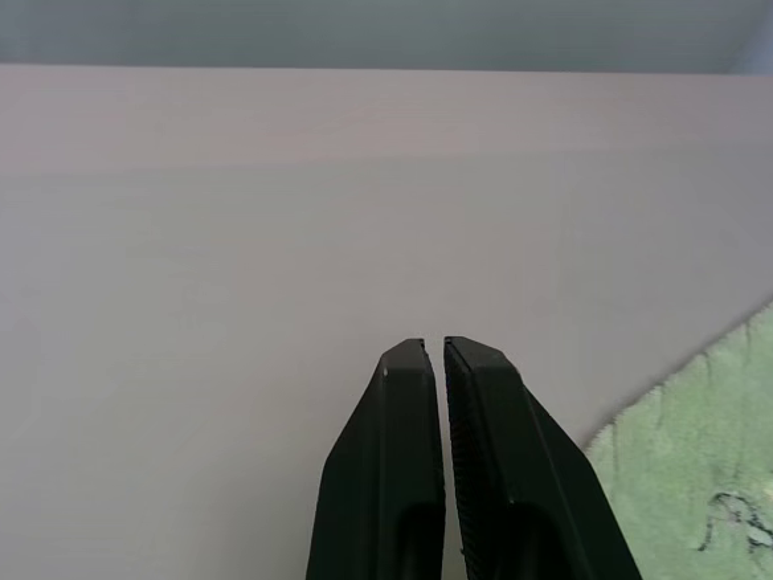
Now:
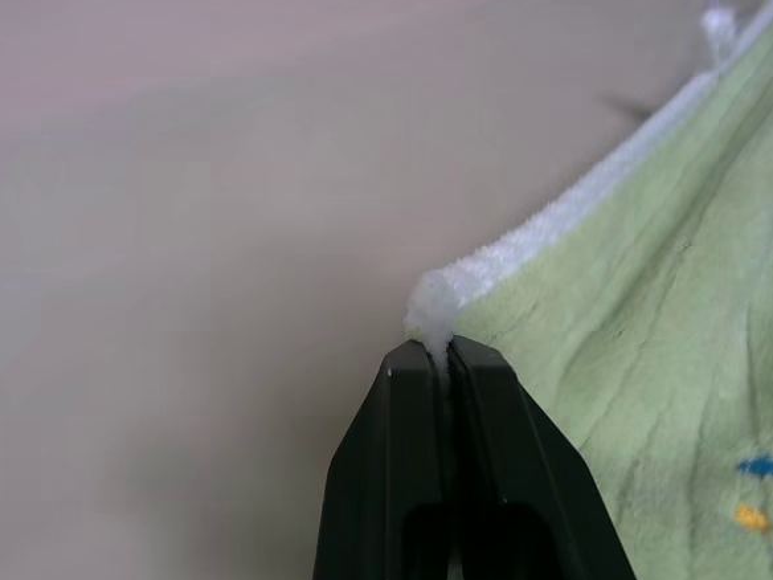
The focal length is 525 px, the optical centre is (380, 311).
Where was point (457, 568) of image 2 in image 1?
on the gripper
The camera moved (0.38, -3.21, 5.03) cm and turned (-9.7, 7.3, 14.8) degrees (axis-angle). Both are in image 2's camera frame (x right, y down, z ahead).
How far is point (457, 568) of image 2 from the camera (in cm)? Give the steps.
Match in image 1: it moves with the camera, so can't triangulate
Estimated depth ~ 7.2 cm
